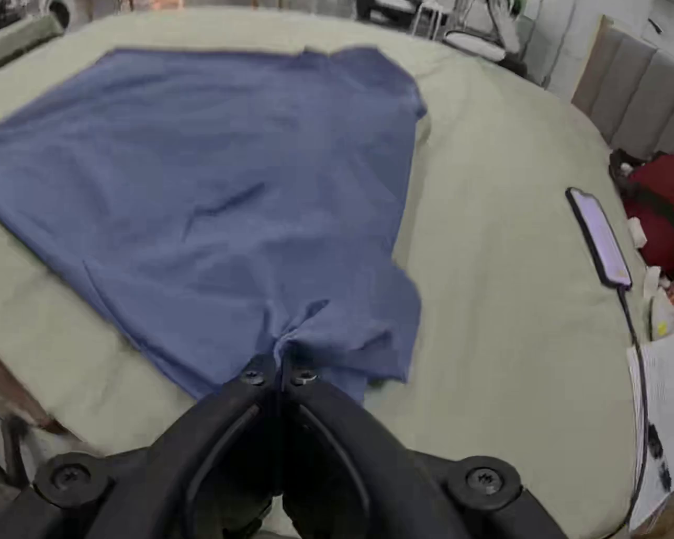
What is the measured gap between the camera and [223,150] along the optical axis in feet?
0.824

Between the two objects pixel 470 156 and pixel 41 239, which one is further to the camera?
pixel 470 156

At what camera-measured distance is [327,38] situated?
0.554 meters

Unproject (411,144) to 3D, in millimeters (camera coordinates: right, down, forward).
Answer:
(84, -130, 296)

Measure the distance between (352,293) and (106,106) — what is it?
39.8 centimetres

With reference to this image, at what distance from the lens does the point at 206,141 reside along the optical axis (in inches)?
10.06

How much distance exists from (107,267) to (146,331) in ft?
0.199

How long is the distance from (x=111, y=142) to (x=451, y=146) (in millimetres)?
401

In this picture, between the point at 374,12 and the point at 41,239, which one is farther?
the point at 374,12

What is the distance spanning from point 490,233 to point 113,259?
0.317 m

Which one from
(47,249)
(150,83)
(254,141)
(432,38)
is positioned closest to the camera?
(47,249)

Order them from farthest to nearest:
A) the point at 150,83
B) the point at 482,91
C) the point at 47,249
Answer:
the point at 482,91 → the point at 150,83 → the point at 47,249

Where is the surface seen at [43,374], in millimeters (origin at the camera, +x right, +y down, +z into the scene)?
(-179, 77, 117)

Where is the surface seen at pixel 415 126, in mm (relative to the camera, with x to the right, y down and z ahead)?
(98, -163, 316)

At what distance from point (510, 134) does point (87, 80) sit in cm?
73.7

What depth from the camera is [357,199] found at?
0.789 ft

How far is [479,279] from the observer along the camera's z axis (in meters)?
0.229

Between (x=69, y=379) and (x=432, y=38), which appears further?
(x=432, y=38)

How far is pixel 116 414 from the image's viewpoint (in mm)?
123

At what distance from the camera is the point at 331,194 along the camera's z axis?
0.782ft

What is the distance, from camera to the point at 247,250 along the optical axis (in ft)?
0.591

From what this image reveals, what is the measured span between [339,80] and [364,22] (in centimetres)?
355.3

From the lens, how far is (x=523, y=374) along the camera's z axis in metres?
0.190
